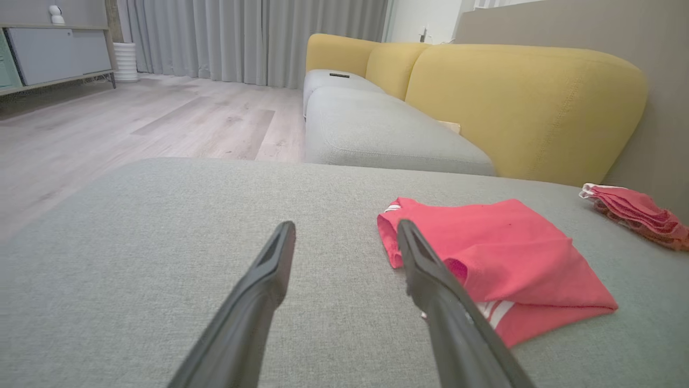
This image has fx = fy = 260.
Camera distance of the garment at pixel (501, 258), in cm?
23.8 cm

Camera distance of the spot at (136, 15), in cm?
292.6 cm

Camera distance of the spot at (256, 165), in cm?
45.9 cm

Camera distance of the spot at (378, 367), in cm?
19.1 cm

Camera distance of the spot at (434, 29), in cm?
200.6 cm

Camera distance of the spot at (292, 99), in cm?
291.7 cm

